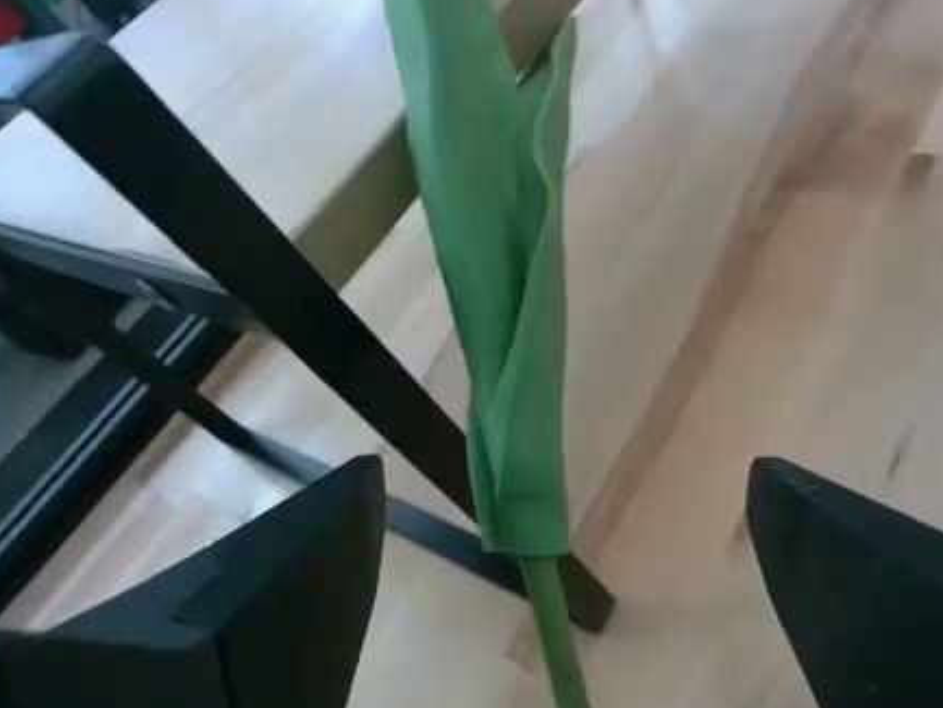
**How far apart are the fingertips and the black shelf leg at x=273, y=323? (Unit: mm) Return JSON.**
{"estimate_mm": 51}

